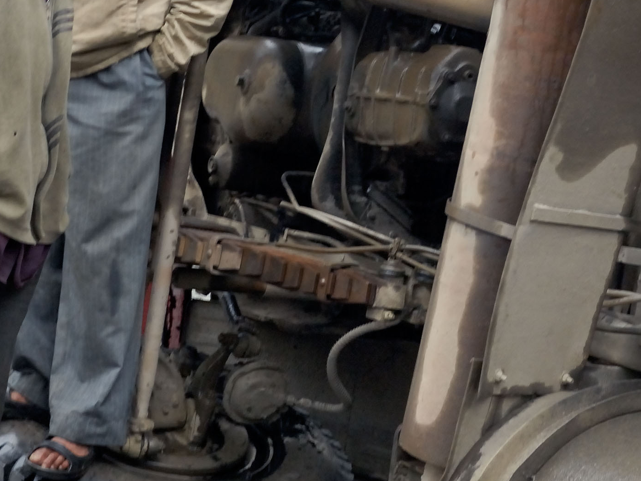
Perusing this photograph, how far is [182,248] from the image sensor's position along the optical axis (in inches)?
154

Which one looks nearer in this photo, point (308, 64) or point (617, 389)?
point (617, 389)

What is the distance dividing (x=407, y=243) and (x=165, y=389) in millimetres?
774

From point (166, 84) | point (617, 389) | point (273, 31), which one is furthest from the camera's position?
point (273, 31)

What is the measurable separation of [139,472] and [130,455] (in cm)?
5

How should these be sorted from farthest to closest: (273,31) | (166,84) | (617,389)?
1. (273,31)
2. (166,84)
3. (617,389)

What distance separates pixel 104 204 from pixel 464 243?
3.51ft

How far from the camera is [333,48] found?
14.6ft

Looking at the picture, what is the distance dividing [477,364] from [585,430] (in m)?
0.27

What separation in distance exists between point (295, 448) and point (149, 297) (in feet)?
2.22

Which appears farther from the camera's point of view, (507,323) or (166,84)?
(166,84)

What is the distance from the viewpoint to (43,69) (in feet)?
10.0

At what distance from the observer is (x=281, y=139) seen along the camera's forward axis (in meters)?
4.54

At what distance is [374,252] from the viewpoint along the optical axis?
3934mm

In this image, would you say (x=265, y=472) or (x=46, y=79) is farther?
(x=265, y=472)

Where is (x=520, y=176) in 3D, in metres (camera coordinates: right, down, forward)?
(0.43, -0.14, 3.09)

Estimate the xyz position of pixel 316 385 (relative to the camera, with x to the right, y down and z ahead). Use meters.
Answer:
(-0.01, 0.48, 4.87)

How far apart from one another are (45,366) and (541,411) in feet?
5.28

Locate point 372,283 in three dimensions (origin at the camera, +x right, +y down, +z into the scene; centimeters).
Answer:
(13, 11, 366)

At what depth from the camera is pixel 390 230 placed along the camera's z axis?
4322 millimetres

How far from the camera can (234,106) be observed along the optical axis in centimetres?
453

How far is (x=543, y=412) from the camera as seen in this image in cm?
285

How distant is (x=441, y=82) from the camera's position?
393cm
